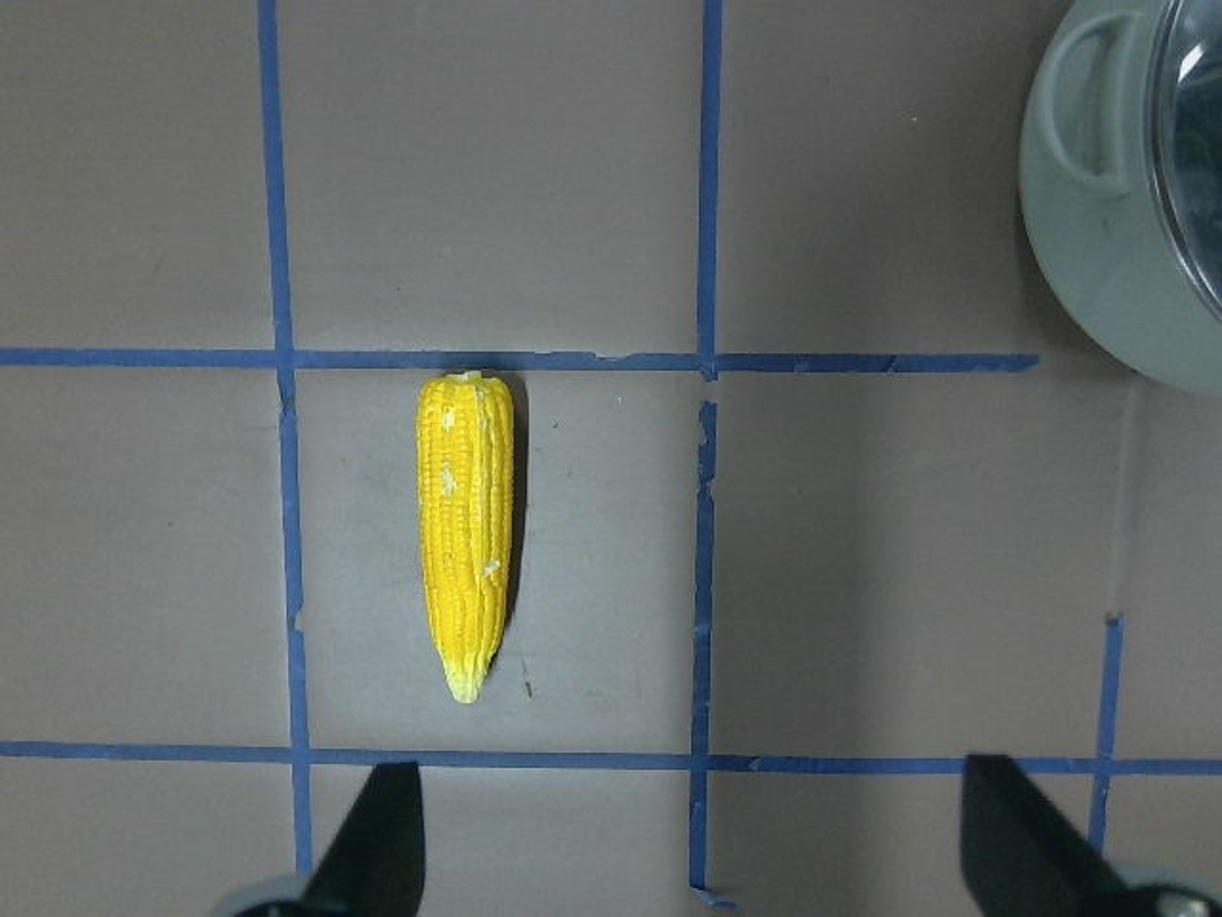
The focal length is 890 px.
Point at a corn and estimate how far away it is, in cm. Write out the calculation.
Location: (464, 419)
Edge pixels: (464, 373), (464, 702)
Size in the image = 702 - 373 = 329 px
Real size ~ 18.4 cm
Depth = focal length * real size / size in the image = 890 * 18.4 / 329 = 49.8 cm
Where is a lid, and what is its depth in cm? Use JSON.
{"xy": [1177, 67], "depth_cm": 34.3}
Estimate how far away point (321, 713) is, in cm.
52.8
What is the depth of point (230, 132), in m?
0.48
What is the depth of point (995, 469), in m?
0.50
